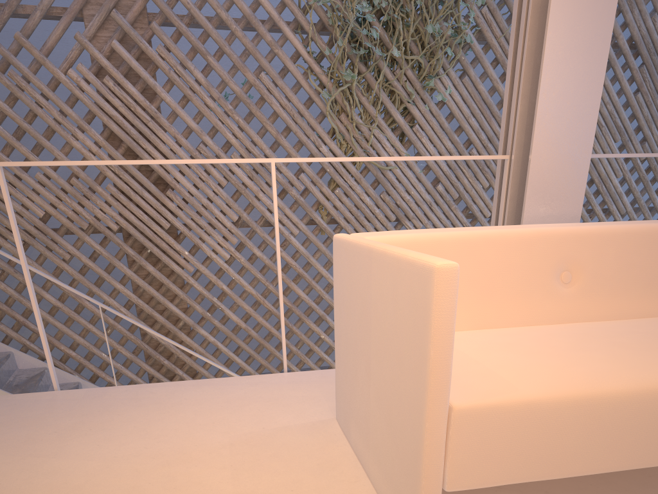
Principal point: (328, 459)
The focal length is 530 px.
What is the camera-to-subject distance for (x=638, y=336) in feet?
2.52

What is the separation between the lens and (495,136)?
268 centimetres

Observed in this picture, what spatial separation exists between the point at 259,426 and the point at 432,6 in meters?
2.42

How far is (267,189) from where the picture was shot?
2.46 metres

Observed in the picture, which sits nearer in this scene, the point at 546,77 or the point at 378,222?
the point at 546,77

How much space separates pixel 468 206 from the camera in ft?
9.16

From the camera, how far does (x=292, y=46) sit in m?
3.44

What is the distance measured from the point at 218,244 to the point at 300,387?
5.33ft

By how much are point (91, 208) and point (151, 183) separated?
0.93 ft

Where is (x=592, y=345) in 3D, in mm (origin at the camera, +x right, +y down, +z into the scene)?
(363, -157, 728)

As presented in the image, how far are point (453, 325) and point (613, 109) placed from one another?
10.4 feet

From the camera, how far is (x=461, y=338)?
0.80 meters

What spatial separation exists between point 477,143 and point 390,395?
2.57 metres

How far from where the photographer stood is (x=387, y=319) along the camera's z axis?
2.17 feet

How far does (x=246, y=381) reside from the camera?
1321 millimetres

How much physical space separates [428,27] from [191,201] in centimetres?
129

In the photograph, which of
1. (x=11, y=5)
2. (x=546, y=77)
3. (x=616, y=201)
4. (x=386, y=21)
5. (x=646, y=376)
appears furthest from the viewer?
(x=616, y=201)

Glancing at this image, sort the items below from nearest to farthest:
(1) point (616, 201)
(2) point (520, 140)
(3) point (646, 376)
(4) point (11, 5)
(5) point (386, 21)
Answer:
(3) point (646, 376) → (2) point (520, 140) → (4) point (11, 5) → (5) point (386, 21) → (1) point (616, 201)

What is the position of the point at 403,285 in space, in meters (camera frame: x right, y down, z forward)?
(0.08, -0.19, 0.59)

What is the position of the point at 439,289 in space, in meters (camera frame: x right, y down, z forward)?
(0.11, -0.16, 0.51)

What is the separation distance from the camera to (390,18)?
91.1 inches

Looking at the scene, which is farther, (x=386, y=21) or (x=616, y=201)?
(x=616, y=201)

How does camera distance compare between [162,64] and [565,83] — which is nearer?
[565,83]
